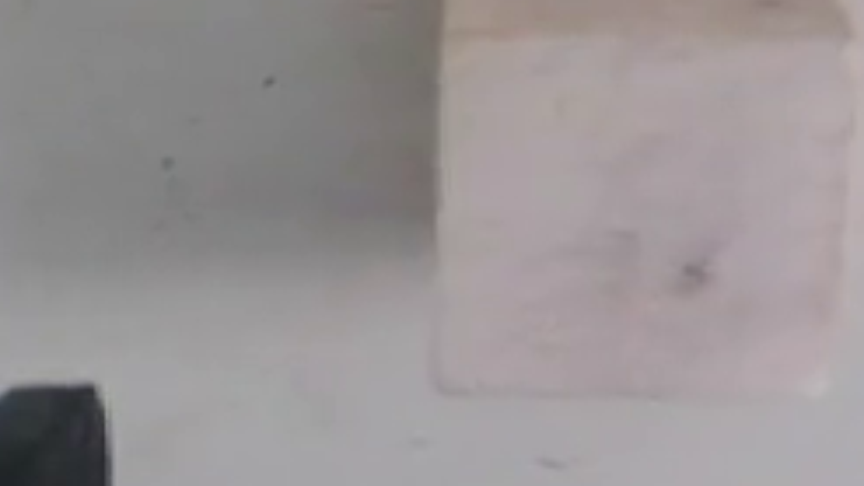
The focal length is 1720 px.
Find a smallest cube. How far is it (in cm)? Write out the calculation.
Pixel: (645, 106)
Endpoints: (443, 156), (849, 164)
Apparent size = sqrt((849 - 443)^2 + (164 - 156)^2) = 406 px
Physical size: about 3.9 cm
Distance from the camera = focal length * physical size / apparent size = 1720 * 3.9 / 406 = 16.5 cm
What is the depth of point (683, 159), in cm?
16.4
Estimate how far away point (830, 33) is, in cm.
16.2
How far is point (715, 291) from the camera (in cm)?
16.9
